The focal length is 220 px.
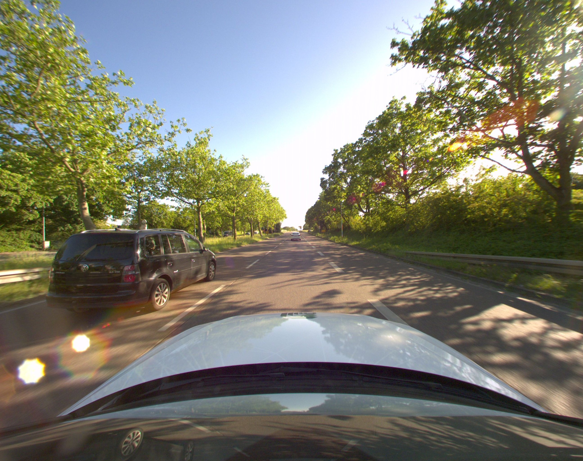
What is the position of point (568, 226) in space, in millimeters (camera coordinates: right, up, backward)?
(9525, 85, -7602)

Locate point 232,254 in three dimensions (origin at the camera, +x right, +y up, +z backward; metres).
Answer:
(-4.76, -1.87, -16.43)

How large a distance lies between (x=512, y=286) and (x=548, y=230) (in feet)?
15.3

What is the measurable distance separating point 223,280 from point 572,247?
36.6 ft

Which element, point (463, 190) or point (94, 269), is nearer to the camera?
point (94, 269)

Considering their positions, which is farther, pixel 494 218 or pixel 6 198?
pixel 6 198

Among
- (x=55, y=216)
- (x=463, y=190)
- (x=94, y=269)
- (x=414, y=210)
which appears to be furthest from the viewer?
(x=55, y=216)

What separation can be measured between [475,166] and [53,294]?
1915 centimetres

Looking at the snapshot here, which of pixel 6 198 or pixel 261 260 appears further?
pixel 6 198

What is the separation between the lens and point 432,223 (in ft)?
48.7

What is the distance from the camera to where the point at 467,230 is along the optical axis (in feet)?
39.7

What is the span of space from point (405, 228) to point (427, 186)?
456 centimetres

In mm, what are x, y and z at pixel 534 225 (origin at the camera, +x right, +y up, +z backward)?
(9630, 146, -8776)

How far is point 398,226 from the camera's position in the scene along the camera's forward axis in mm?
21765

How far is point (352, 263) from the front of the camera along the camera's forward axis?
1093cm

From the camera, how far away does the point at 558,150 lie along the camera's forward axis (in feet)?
25.9

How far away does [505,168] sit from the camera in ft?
30.0

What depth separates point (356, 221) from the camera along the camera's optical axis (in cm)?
3568

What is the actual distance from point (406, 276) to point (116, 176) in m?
14.9

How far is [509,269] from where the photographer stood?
6973 millimetres

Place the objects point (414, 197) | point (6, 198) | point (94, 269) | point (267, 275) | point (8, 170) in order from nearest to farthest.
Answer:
point (94, 269) → point (267, 275) → point (414, 197) → point (6, 198) → point (8, 170)

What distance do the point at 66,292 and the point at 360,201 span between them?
2882 centimetres

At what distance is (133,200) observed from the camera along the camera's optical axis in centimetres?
1655
